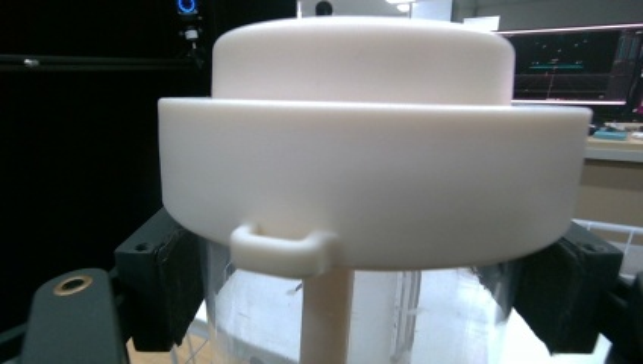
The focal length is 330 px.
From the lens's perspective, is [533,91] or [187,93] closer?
[187,93]

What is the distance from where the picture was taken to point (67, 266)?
100.5 centimetres

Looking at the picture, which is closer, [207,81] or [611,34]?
[207,81]

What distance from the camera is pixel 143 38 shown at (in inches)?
45.80

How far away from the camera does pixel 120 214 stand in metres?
1.17

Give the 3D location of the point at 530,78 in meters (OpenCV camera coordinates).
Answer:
(1.131, -0.560, 1.770)

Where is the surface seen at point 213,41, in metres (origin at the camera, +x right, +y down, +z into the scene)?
(-0.428, -0.556, 1.304)

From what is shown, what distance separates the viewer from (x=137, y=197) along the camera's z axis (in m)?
1.23

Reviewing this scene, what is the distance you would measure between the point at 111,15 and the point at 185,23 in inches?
10.66

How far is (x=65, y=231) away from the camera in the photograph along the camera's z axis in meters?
0.99

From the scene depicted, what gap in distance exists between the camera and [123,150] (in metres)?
1.16

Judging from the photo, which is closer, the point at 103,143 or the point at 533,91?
the point at 103,143

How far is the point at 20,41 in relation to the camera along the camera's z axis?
2.694 feet

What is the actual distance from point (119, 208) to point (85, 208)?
0.401 feet

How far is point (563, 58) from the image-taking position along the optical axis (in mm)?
1678

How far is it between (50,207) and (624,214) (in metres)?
1.85

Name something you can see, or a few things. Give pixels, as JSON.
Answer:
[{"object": "lid", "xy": [372, 160]}]

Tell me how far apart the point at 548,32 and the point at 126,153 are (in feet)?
6.75
